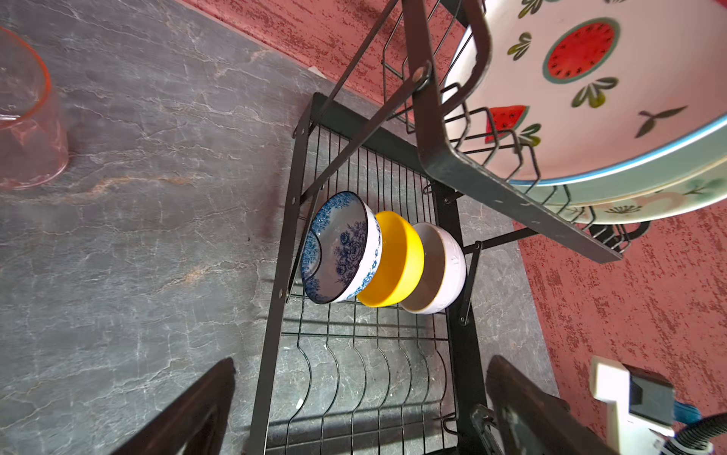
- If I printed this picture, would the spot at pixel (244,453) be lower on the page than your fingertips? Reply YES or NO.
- YES.
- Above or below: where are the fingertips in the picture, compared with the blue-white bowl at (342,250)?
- In the picture, the fingertips are below the blue-white bowl at (342,250).
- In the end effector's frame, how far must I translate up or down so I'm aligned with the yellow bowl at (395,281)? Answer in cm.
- It's 8.5 cm down in the gripper's frame.
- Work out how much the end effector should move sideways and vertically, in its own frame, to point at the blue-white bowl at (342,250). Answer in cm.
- You'd move 2.1 cm left and 8.6 cm down.
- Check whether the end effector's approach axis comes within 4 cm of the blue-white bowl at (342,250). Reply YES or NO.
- NO
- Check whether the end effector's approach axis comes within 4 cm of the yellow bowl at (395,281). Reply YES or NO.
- NO
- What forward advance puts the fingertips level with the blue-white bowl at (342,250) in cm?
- Around 22.0 cm forward.
